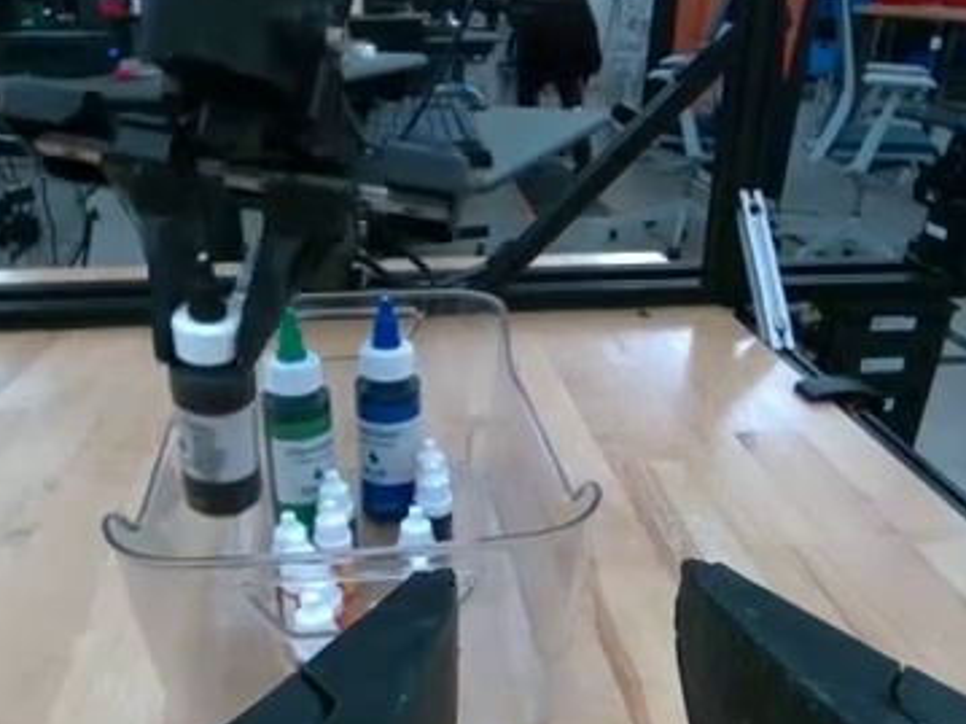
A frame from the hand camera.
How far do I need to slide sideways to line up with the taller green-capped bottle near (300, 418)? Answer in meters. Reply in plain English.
Approximately 0.092 m left.

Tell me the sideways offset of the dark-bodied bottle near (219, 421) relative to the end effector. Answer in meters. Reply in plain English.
About 0.111 m left.

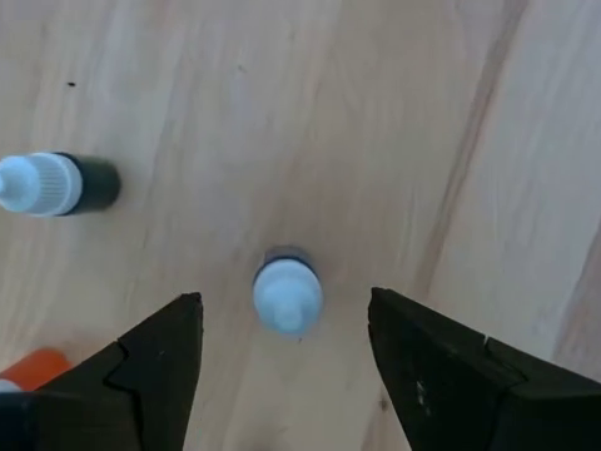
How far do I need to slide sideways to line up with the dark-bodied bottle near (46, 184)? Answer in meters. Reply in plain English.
Approximately 0.061 m left.

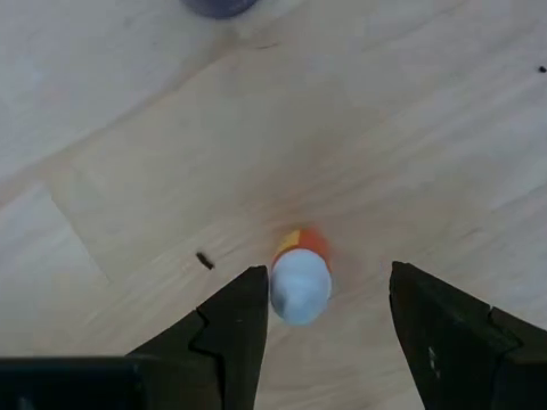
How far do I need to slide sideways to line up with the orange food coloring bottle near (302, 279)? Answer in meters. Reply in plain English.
Approximately 0.007 m left.

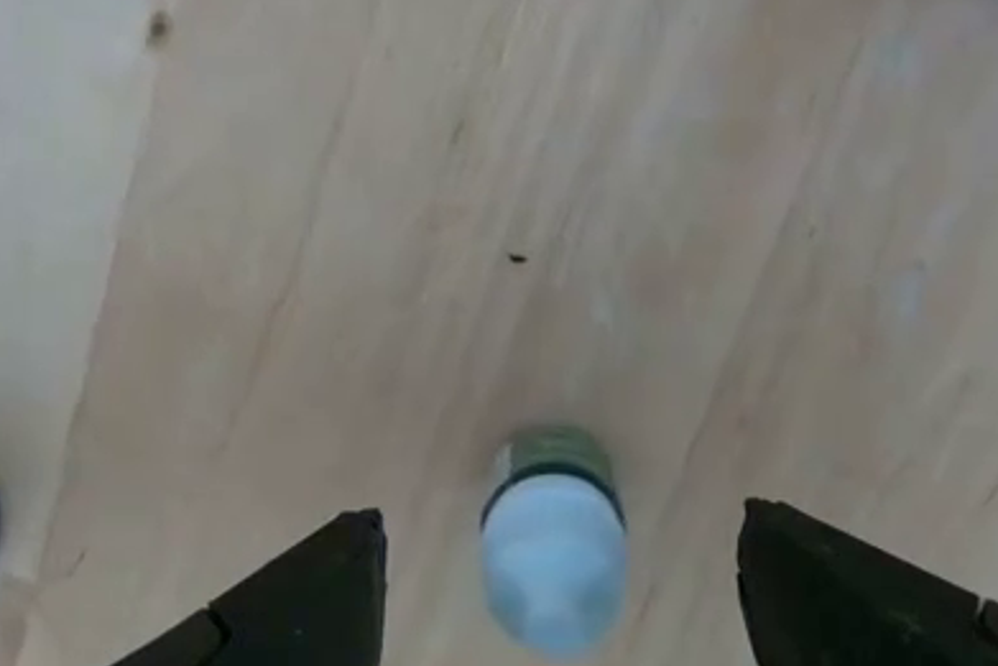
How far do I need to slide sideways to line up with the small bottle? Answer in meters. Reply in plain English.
Approximately 0.002 m left.

